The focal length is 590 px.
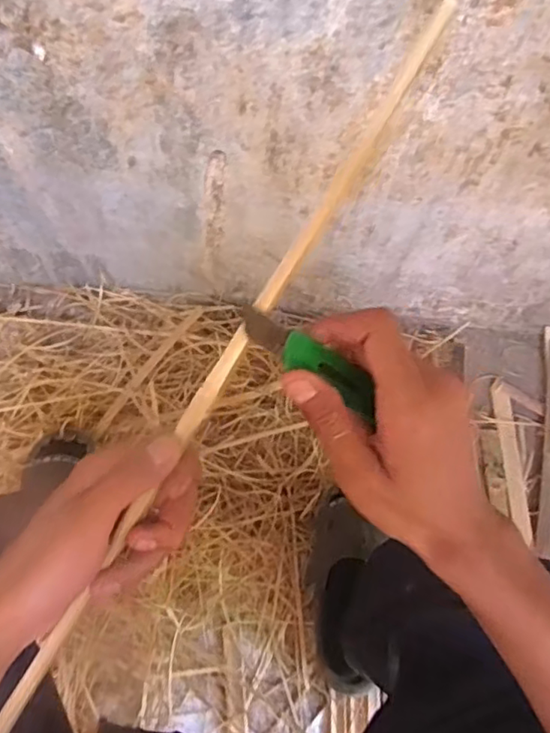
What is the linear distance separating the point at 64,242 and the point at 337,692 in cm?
78.2

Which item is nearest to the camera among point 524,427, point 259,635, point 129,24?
point 129,24

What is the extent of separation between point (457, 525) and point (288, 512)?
1.982 ft

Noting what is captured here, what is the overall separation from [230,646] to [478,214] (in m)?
0.69

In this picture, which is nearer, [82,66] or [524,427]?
[82,66]

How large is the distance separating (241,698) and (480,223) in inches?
29.00

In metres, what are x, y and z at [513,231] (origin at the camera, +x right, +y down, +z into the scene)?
(0.310, -0.182, 0.848)

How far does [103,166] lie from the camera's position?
0.75 metres

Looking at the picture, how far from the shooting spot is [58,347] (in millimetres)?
970

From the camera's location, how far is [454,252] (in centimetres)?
90.2

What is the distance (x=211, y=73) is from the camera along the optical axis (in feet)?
2.03

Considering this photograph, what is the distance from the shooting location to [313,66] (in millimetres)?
612

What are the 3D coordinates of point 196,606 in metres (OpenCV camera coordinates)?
(-0.124, 0.355, 0.873)

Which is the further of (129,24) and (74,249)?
(74,249)

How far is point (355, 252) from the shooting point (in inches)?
35.38

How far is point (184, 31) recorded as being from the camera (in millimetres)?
577

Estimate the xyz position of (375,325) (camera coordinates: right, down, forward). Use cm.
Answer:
(4.7, -2.1, 30.7)

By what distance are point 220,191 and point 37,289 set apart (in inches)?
17.61

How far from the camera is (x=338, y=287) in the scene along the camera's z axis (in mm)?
1002

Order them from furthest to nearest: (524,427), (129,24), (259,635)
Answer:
(524,427) → (259,635) → (129,24)

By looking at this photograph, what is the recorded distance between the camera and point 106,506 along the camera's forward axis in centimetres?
29.6

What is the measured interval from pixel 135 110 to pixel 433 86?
0.33 m
